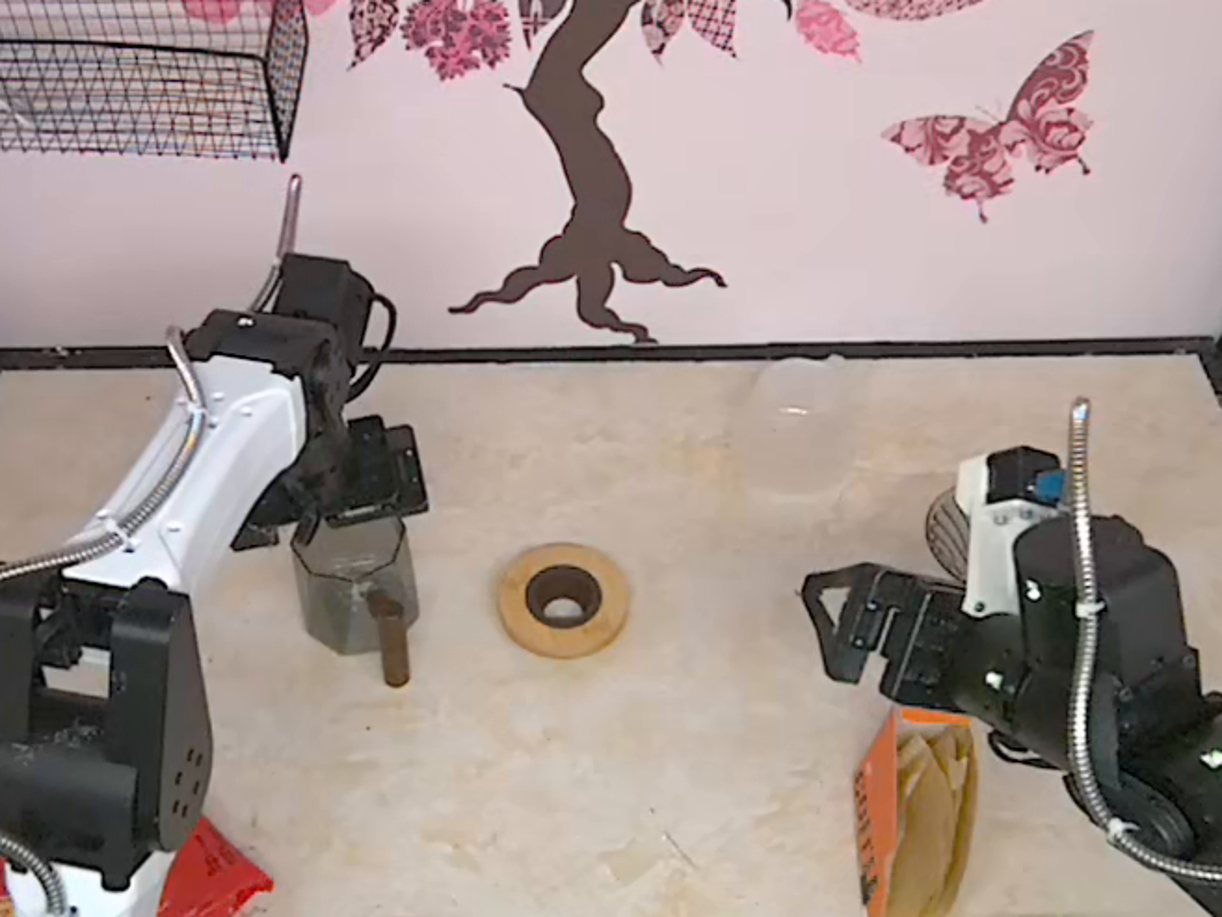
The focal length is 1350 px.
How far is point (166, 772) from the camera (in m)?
0.585
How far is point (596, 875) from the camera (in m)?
0.922
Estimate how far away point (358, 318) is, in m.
0.847
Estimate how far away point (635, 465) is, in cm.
115.9
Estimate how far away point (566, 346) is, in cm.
125.2
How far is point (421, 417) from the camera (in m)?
1.199
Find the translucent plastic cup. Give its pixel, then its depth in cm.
(800, 421), 115.3 cm
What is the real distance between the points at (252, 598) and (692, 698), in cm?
34.9
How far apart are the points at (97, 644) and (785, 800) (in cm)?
53.3
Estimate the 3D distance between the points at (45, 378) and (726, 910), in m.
0.784
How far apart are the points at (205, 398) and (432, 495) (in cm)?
45.2
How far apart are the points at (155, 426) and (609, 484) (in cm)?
40.2
